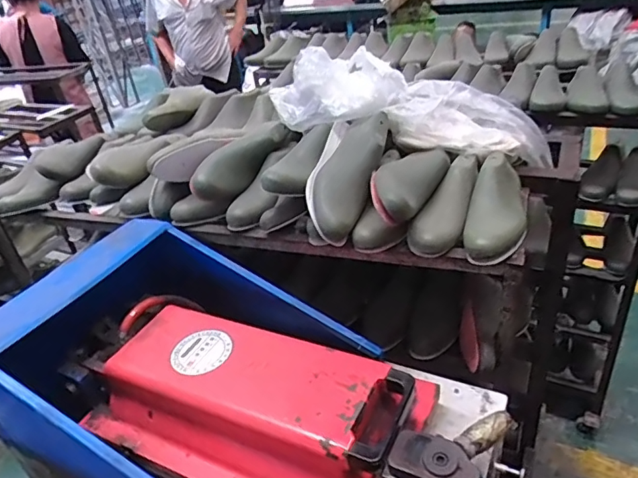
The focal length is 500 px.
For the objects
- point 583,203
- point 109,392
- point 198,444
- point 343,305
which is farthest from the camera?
point 583,203

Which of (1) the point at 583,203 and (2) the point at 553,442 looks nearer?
(1) the point at 583,203

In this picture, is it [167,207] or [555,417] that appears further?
[555,417]

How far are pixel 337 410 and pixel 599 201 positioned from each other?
101.8 cm

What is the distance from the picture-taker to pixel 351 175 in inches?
34.22

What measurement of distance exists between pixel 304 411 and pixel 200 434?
0.575ft

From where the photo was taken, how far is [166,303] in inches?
36.25

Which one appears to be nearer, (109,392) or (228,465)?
(228,465)

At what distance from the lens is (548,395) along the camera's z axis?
5.623ft

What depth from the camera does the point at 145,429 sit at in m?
0.77

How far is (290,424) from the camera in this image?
65.7 cm

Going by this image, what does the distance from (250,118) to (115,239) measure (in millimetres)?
556

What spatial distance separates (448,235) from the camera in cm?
82.1

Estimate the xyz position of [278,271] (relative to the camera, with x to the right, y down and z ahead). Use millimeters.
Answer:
(-90, 73, 1129)

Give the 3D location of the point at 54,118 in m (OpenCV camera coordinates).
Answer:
(-1.005, -0.458, 1.913)

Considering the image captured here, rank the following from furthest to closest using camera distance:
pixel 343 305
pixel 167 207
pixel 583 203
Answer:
pixel 583 203 → pixel 343 305 → pixel 167 207

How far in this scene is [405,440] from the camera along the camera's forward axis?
0.68 metres

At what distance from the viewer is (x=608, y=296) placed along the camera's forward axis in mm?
1615

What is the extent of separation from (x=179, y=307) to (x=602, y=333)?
1277 mm

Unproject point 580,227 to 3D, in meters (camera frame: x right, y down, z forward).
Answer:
(0.842, -0.038, 1.625)

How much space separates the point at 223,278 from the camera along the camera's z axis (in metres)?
0.97

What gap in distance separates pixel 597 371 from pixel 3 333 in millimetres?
1699

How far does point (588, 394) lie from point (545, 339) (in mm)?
257
